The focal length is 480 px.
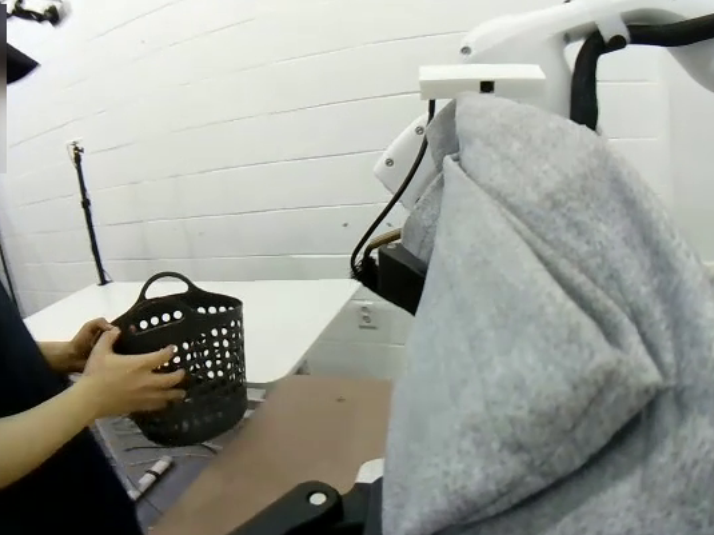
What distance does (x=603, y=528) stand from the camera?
0.064 meters

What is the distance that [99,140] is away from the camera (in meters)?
2.069

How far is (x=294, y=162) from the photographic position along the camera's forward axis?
1.799m

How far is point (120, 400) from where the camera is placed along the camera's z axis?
0.516 meters

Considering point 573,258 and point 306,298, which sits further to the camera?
point 306,298

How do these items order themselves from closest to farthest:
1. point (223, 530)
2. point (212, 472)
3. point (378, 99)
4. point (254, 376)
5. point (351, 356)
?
point (223, 530)
point (212, 472)
point (254, 376)
point (378, 99)
point (351, 356)

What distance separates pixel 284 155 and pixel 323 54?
414 mm

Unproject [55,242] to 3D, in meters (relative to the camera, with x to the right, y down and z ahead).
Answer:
(-1.731, -0.152, 2.396)

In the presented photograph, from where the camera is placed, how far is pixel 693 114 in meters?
1.280

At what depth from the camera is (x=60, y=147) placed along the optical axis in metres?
2.164

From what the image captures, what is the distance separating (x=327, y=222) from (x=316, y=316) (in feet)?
2.304

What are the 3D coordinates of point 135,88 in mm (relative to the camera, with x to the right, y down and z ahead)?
(-994, -806, 1911)

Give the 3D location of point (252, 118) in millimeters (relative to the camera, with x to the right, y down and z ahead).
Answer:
(-406, -584, 1796)

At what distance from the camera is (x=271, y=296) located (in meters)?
1.339

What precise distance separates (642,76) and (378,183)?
1.019 m

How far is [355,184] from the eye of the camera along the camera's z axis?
1751mm

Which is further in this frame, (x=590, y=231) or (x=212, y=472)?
(x=212, y=472)

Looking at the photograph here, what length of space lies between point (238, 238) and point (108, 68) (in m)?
1.044

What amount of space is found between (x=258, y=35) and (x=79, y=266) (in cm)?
161.9

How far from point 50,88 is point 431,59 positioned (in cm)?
194.6

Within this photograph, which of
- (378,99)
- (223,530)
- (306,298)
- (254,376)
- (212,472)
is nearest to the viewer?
(223,530)

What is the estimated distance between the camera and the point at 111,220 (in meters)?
2.211

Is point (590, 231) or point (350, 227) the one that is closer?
point (590, 231)
